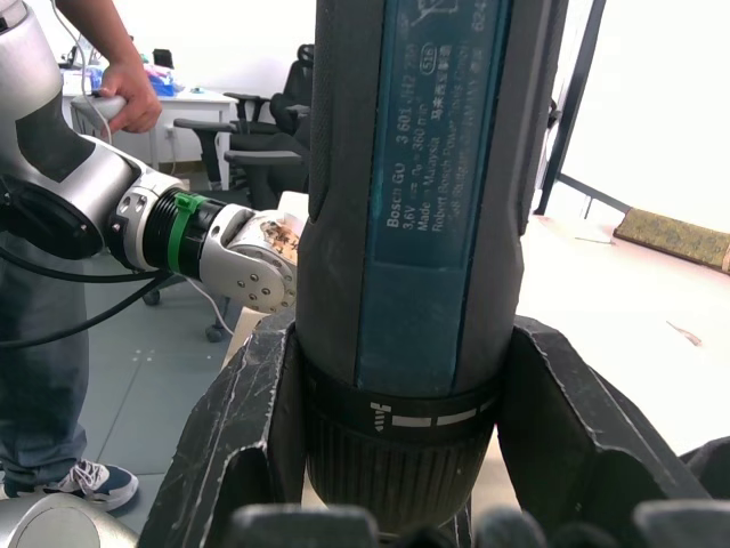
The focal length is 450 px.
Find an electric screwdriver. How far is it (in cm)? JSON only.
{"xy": [422, 183], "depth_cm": 6.1}
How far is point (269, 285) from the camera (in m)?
0.273
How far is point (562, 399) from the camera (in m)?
0.062
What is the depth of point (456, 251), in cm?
6.3
